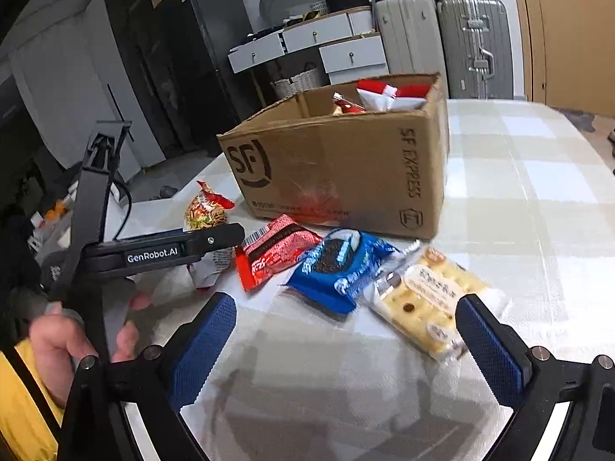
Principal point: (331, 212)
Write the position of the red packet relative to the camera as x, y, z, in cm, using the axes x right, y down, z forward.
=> (-5.8, 2.4, 21.7)
